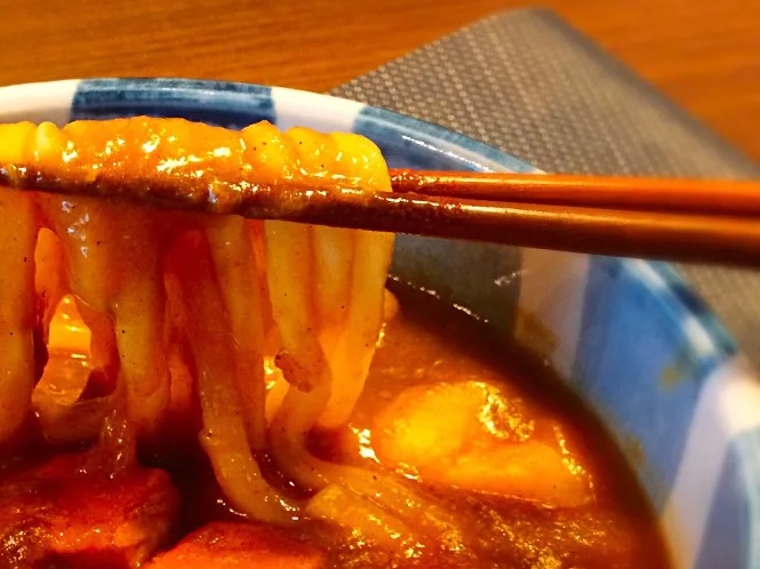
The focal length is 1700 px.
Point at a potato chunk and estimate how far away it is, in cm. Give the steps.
Pixel: (478, 446)
Endpoints: (380, 414), (590, 485)
Apparent span = sqrt((590 - 380)**2 + (485 - 414)**2) = 222 px
Physical span ~ 3.8 cm
Depth = focal length * physical span / apparent span = 1700 * 3.8 / 222 = 29.1 cm
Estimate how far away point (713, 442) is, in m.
0.251
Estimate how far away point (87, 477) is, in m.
0.282
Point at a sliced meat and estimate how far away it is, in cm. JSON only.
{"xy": [78, 518], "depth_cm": 27.3}
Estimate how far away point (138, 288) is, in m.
0.269
